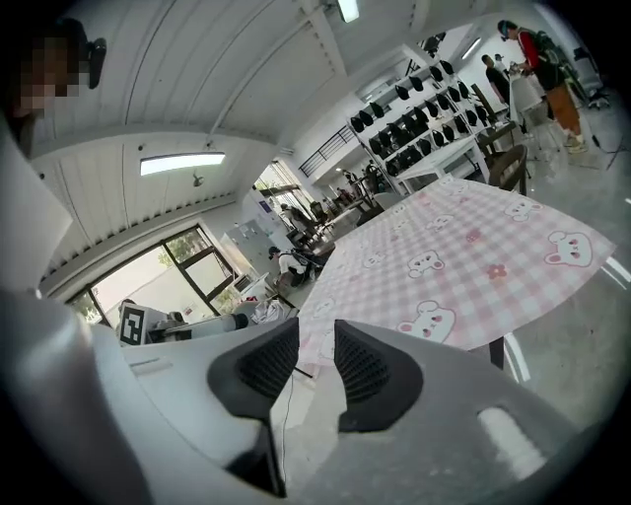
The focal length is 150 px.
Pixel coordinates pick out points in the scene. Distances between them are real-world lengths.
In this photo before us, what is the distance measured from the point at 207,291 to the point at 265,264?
53.52 inches

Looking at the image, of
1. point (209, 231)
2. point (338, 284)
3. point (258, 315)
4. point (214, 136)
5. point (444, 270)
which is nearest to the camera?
point (444, 270)

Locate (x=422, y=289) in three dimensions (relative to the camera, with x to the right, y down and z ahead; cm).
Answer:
(20.5, 8.2, 24.5)

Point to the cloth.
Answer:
(464, 256)

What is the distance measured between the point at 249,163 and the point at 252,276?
2.501 metres

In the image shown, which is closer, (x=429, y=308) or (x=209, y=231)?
(x=429, y=308)

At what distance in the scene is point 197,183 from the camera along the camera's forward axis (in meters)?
1.759

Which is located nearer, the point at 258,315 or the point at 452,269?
the point at 452,269

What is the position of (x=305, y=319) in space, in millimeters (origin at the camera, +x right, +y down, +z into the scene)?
(-34, 228, 442)

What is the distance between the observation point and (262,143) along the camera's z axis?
2.354 m

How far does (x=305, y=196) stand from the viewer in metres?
5.454

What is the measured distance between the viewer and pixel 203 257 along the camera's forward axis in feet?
9.227

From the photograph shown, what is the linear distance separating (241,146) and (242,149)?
0.100 m

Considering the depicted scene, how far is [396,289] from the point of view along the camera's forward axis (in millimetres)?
297

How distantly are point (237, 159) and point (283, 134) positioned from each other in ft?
3.481

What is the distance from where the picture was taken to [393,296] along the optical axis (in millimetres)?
287

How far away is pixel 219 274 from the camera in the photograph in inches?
116.97

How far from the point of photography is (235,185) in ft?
10.981
